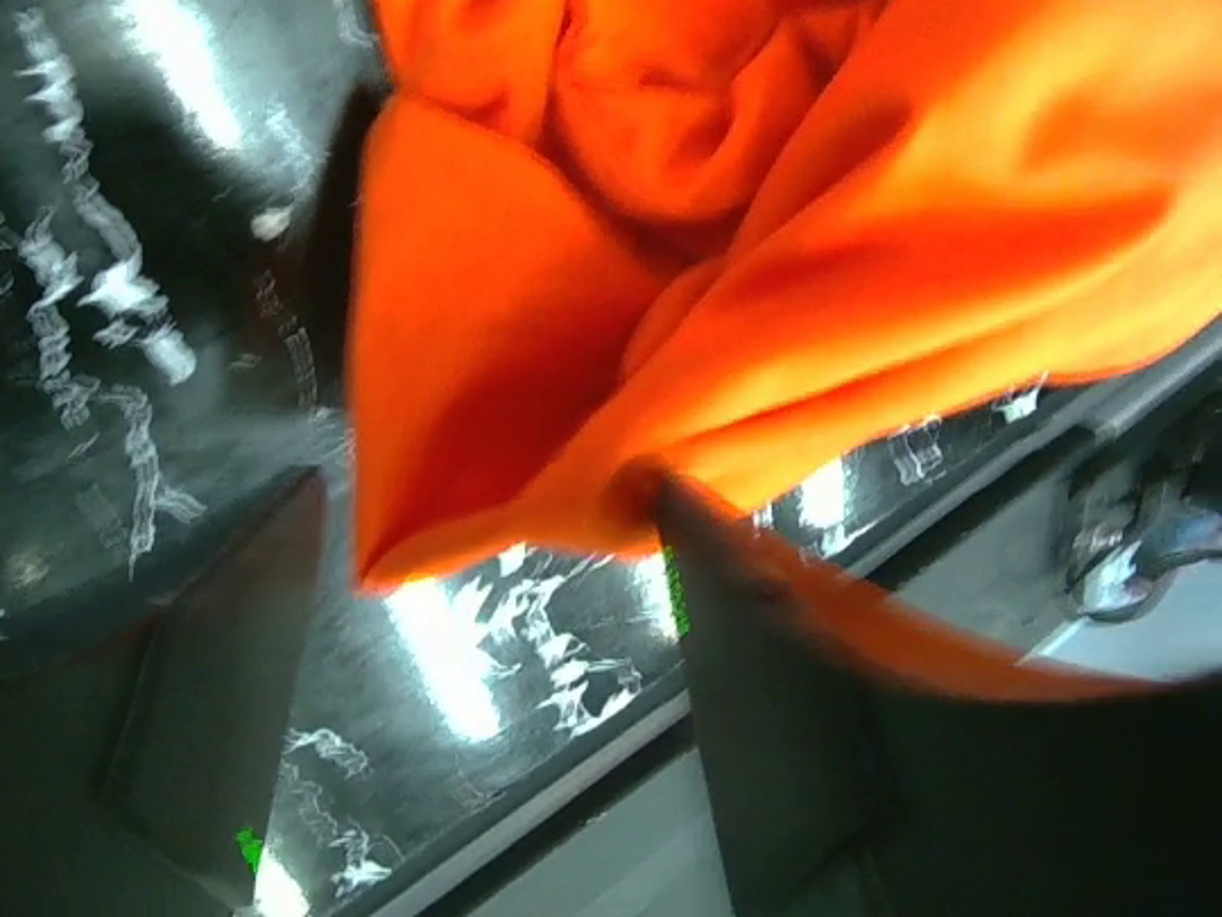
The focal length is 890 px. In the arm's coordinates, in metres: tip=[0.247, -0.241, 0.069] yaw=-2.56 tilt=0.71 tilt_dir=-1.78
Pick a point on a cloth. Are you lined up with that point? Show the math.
Cloth: pixel (786, 148)
Going straight down, the gripper lands at: (433, 448)
Error right in the image: about 0.062 m
Error up in the image: about 0.054 m
Image right, in the arm's axes = (cos(yaw), sin(yaw)) = (cos(-2.56), sin(-2.56)) = (-0.836, -0.549)
Image up, in the arm's axes = (-sin(yaw), cos(yaw)) = (0.549, -0.836)
Move = error right * image right + error up * image up = 0.062 * (-0.836, -0.549) + 0.054 * (0.549, -0.836) = (-0.022, -0.079) m
New position = tip + move = (0.247, -0.241) + (-0.022, -0.079) = (0.225, -0.320) m
Distance to move = sqrt((-0.022)^2 + (-0.079)^2) = 0.082 m
Lined up (within 0.02 m)? 0.082 >= 0.02, so no
